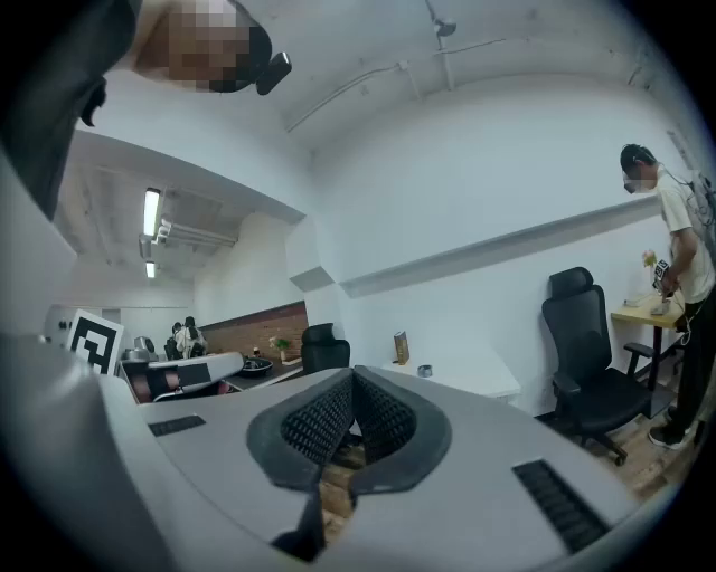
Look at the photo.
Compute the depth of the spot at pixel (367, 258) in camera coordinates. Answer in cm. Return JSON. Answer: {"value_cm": 129}
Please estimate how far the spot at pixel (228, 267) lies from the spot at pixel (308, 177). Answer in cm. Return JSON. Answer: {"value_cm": 237}
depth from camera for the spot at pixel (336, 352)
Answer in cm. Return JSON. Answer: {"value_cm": 122}
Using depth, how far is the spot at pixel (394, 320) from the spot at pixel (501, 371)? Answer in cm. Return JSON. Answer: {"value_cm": 85}
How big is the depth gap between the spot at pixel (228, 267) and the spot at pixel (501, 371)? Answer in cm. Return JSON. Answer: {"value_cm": 190}
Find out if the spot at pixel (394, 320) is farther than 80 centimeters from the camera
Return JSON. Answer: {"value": true}
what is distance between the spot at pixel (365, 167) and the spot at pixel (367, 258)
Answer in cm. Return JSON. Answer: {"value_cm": 86}
